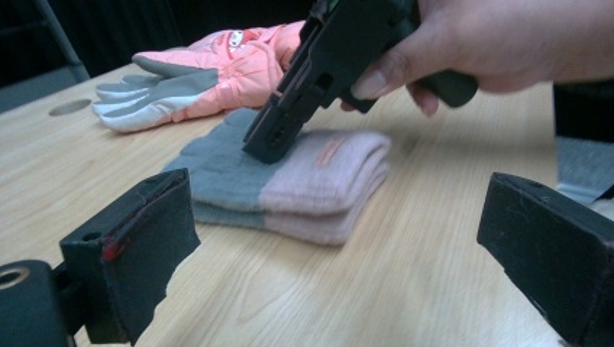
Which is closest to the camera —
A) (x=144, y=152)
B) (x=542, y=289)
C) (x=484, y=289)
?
(x=542, y=289)

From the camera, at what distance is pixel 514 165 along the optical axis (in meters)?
0.218

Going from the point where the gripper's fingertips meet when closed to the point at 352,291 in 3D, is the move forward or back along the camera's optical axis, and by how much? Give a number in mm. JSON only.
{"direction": "forward", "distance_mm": 42}

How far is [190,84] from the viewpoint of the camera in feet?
1.052

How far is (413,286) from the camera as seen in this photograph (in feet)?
0.504

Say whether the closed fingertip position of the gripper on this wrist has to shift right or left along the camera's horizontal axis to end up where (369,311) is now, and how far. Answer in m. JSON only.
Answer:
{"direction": "right", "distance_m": 0.020}

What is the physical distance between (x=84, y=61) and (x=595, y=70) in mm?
2011

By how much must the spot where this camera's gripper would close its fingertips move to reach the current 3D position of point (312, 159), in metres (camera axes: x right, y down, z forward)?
(-0.006, -0.016, 0.082)

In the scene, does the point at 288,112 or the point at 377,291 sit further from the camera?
the point at 288,112

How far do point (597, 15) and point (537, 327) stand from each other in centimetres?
16.2

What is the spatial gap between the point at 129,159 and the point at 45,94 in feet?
5.081

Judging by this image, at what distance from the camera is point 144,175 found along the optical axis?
0.848ft

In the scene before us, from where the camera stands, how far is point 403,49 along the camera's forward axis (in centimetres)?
17.6

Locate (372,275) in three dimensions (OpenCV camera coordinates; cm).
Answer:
(3.4, 5.2, 16.1)

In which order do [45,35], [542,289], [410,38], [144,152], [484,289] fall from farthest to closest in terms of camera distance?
[45,35]
[144,152]
[410,38]
[484,289]
[542,289]

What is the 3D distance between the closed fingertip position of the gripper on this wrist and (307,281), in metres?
0.070

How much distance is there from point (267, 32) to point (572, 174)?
112.4 cm

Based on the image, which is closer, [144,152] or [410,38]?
[410,38]

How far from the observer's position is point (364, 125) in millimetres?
286

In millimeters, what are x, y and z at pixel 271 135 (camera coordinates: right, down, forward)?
(-22, -24, 199)

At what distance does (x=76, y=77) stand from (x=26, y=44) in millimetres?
198

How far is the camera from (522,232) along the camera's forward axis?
81mm

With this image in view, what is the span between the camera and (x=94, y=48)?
1646mm

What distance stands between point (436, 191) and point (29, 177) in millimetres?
338

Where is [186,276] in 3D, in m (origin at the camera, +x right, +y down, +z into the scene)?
(-0.067, 0.057, 0.172)

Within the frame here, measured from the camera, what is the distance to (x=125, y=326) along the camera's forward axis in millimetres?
65

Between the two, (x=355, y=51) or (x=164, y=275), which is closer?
(x=164, y=275)
